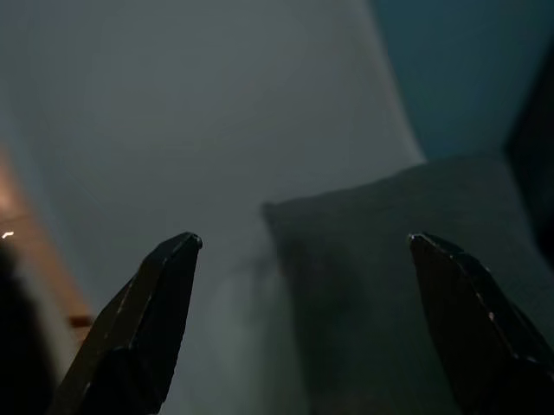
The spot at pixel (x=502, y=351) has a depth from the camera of 6.7 cm.
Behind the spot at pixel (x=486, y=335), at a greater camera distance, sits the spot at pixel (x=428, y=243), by 2.5 cm.
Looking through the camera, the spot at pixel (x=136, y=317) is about 7.1 cm away.
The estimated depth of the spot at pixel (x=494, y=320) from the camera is 7.0 cm.
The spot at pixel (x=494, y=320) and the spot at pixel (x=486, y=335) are 0.4 cm apart.
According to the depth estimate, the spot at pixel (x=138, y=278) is 7.8 cm from the camera.
